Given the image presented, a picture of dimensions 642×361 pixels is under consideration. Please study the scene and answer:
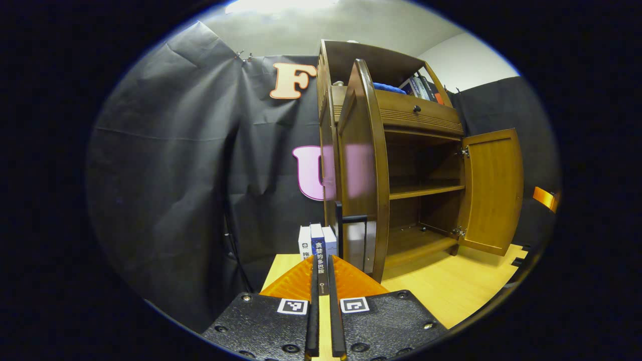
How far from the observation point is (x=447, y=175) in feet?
1.793

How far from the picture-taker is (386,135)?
17.88 inches

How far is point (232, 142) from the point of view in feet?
1.844

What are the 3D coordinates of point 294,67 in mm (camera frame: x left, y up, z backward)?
(151, 752, -690)

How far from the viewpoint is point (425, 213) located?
74.0 centimetres

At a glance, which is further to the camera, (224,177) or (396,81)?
(396,81)

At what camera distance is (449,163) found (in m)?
0.528

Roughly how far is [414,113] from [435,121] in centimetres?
9.5

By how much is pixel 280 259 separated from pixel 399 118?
0.815m

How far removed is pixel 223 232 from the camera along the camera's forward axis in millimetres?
519

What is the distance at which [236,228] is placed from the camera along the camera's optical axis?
55.9 centimetres

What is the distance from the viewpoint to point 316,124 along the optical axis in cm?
74.4

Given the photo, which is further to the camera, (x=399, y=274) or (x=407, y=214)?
(x=407, y=214)

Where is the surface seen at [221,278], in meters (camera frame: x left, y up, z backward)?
(0.400, -0.439, -0.441)

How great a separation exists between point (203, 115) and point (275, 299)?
62.0 centimetres

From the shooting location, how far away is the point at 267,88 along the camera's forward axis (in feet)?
2.212

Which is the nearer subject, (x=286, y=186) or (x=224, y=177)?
(x=224, y=177)

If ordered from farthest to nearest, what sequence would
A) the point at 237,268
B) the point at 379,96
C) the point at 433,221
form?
the point at 433,221 → the point at 237,268 → the point at 379,96

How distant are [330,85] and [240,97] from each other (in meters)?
0.478

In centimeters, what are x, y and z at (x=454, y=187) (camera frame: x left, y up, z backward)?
(-49.4, -1.9, -43.9)

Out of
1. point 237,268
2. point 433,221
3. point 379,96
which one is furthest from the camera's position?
point 433,221

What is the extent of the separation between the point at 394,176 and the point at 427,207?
0.915 ft

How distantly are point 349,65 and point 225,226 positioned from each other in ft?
3.364
